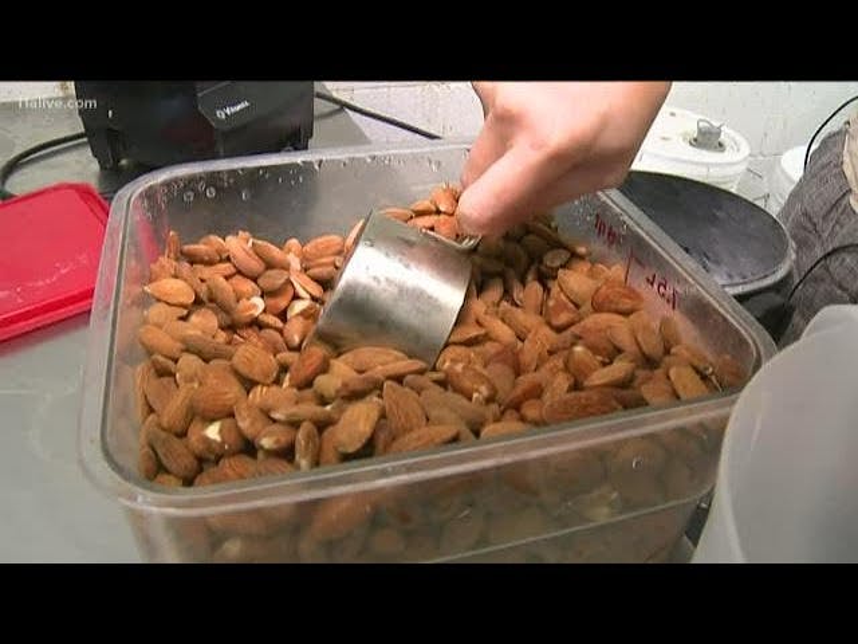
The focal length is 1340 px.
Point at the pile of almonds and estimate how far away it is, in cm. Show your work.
Location: (382, 395)
Edges: (136, 373), (736, 362)
Size in the image = √((736 - 136)² + (373 - 362)²) = 600 px
Physical size ≈ 24.0 cm
Distance from the camera = focal length · physical size / size in the image = 1340 · 24.0 / 600 = 53.6 cm
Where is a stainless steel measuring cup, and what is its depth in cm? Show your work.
Location: (397, 290)
Edges: (322, 340), (477, 239)
Size in the image = √((477 - 322)² + (340 - 239)²) = 185 px
Physical size ≈ 7.6 cm
Distance from the camera = focal length · physical size / size in the image = 1340 · 7.6 / 185 = 55.0 cm
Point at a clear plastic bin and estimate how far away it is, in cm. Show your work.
Location: (435, 486)
Edges: (91, 330), (713, 454)
Size in the image = √((713 - 91)² + (454 - 330)²) = 634 px
Physical size ≈ 23.0 cm
Distance from the camera = focal length · physical size / size in the image = 1340 · 23.0 / 634 = 48.6 cm
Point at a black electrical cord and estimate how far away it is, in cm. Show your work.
Location: (374, 116)
Edges: (314, 93), (440, 137)
Size in the image = √((440 - 314)² + (137 - 93)²) = 133 px
Physical size ≈ 8.3 cm
Distance from the camera = focal length · physical size / size in the image = 1340 · 8.3 / 133 = 83.6 cm
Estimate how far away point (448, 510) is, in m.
0.466
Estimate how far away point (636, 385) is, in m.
0.523
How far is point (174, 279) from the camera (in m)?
0.577
